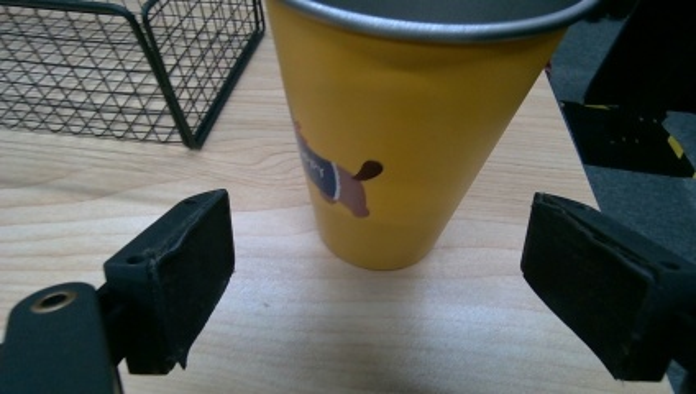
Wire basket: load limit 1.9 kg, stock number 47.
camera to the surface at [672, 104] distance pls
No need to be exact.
1.02m.
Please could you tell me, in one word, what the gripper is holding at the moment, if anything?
Nothing
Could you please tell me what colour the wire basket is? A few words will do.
Black or dark green
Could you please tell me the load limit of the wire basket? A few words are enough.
1.9 kg
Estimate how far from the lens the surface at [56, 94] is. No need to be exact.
0.23m.
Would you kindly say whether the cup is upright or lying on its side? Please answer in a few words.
It is upright
